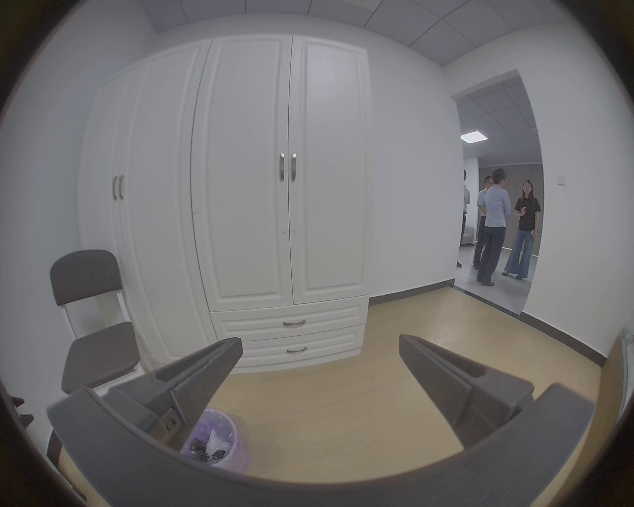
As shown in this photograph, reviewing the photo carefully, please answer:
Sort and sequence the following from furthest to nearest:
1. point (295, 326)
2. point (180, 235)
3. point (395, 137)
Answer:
point (395, 137)
point (295, 326)
point (180, 235)

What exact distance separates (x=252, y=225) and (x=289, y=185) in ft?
0.714

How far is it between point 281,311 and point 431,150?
6.373 ft

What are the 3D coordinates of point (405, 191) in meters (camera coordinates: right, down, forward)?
(0.794, -0.566, 1.385)

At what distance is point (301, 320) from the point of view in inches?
31.74

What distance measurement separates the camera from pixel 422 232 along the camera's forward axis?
1542 mm

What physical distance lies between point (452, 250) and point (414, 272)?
0.685 m

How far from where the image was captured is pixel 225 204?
611 millimetres

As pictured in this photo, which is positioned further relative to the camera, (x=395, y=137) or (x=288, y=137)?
(x=395, y=137)

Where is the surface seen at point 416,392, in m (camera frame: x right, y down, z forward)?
(0.524, 0.722, 0.662)

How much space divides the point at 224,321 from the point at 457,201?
2430 millimetres

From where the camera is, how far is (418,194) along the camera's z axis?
1.428 meters

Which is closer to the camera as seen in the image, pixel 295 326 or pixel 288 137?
pixel 288 137

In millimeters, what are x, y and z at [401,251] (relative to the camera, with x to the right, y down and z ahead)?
(804, -31, 1527)

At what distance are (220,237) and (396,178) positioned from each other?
1423 mm

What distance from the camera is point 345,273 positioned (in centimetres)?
80.8

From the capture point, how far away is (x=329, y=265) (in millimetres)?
779

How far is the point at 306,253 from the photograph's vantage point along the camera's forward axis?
2.428 ft

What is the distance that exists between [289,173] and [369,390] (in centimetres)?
110.6

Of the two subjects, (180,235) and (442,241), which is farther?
(442,241)

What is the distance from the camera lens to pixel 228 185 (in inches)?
23.50

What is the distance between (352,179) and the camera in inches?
27.91

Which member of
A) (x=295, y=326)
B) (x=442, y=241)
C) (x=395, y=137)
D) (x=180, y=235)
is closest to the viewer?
(x=180, y=235)
